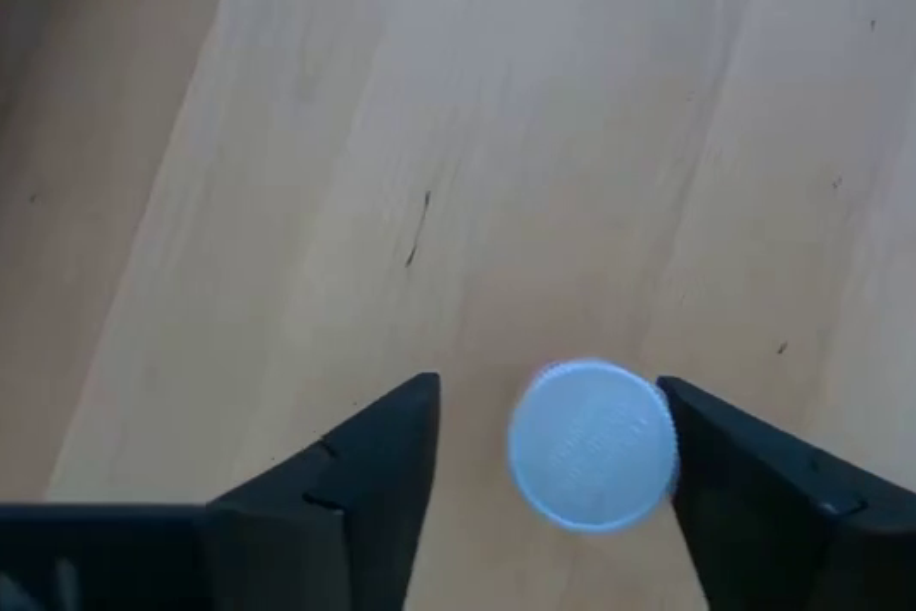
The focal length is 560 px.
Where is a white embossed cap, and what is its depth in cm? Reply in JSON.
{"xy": [594, 464], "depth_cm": 8.7}
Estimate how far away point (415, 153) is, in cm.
15.0
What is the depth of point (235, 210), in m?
0.15
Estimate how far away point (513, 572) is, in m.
0.14
